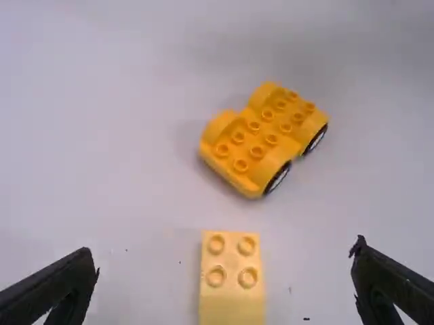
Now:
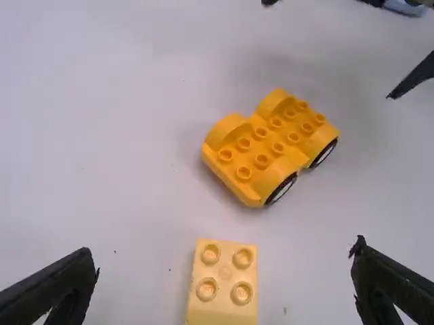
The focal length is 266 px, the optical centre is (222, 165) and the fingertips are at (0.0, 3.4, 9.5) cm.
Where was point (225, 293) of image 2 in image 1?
[233, 278]
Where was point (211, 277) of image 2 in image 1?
[219, 265]
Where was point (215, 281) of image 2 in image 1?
[223, 268]
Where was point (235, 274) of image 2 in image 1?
[241, 260]
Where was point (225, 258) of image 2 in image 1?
[230, 247]
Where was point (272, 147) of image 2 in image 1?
[265, 138]
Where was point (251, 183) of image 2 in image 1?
[248, 174]
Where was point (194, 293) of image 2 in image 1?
[204, 281]
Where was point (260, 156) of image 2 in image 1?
[254, 148]
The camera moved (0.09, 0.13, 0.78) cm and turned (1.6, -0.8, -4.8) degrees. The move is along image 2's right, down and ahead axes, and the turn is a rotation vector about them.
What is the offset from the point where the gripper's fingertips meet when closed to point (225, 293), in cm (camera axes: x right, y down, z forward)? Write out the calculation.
Same point in image 1: (233, 278)
Lens distortion: small
Without the rotation = (233, 278) rotated by (-1.6, 0.8, 4.8) degrees = (227, 288)
Parallax in y = 288 - 293 = -5 px, too small to triangulate
Depth ≈ 12.1 cm
Right of the camera = (x - centre x) · depth / focal length = (225 - 222) · 12.1 / 266 = 0.1 cm
Down from the camera = (y - centre y) · depth / focal length = (293 - 165) · 12.1 / 266 = 5.8 cm
Offset = (right, down, depth) - fingertips = (0.1, 5.8, 12.1) - (0.0, 3.4, 9.5) = (0.1, 2.4, 2.6) cm
Between the fingers? no
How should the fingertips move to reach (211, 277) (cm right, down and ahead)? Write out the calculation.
Same point in image 1: (219, 265)
Lens distortion: small
Without the rotation = (219, 265) rotated by (-1.6, 0.8, 4.8) degrees = (214, 273)
Parallax in y = 273 - 277 = -4 px, too small to triangulate
Depth ≈ 12.2 cm
Right of the camera = (x - centre x) · depth / focal length = (211 - 222) · 12.2 / 266 = -0.5 cm
Down from the camera = (y - centre y) · depth / focal length = (277 - 165) · 12.2 / 266 = 5.1 cm
Offset = (right, down, depth) - fingertips = (-0.5, 5.1, 12.2) - (0.0, 3.4, 9.5) = (-0.5, 1.7, 2.7) cm
Between the fingers? no
